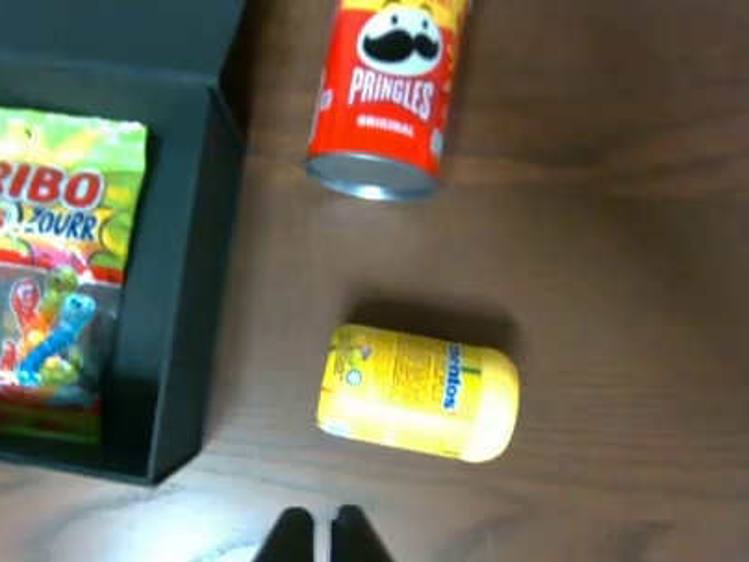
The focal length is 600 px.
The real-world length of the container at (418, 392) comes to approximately 9.1 centimetres.
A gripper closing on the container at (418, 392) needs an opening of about 5.3 centimetres.
